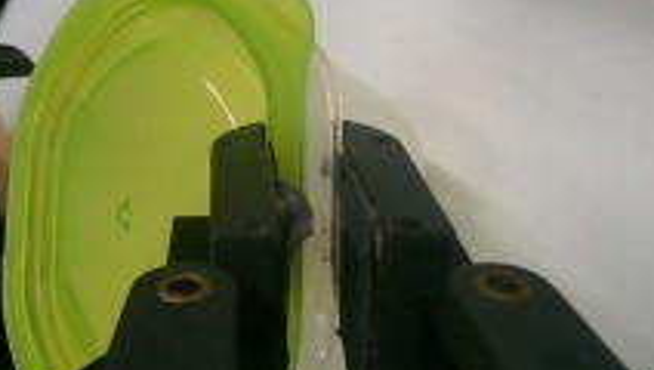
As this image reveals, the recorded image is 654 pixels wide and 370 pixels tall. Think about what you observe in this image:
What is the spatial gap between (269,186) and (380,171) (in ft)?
0.051

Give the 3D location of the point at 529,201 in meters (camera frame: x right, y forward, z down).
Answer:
(0.047, 0.166, 0.004)

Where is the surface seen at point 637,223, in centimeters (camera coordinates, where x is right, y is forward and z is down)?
(6.4, 14.9, 0.8)

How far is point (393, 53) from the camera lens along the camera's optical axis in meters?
0.206

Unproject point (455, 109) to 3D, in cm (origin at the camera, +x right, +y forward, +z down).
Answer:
(3.4, 18.6, -2.1)

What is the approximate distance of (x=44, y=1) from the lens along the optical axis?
16.68 inches

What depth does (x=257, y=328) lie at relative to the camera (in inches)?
3.20

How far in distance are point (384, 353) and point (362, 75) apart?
14.0 centimetres

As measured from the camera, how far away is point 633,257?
0.488 feet

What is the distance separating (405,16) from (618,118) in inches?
2.88

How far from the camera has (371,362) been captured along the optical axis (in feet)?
0.273

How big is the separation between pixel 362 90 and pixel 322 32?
0.033 meters

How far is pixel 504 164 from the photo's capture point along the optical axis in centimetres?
17.3

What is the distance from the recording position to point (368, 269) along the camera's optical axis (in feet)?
0.271

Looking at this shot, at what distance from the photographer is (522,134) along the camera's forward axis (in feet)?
0.563

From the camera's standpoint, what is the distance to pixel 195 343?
63 millimetres
